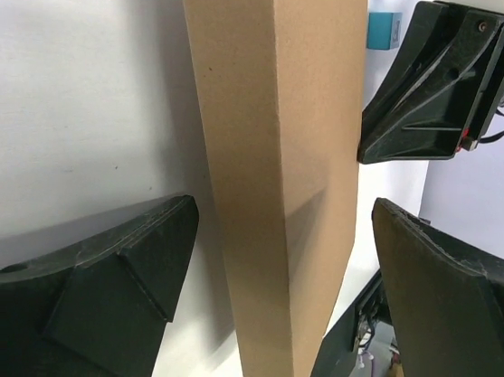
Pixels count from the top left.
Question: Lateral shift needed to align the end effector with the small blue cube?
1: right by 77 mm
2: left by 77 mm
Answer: 1

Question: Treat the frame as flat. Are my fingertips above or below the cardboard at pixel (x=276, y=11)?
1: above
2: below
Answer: 2

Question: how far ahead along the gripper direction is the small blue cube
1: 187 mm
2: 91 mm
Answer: 1

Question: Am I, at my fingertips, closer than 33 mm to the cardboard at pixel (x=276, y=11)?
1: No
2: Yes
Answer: 1

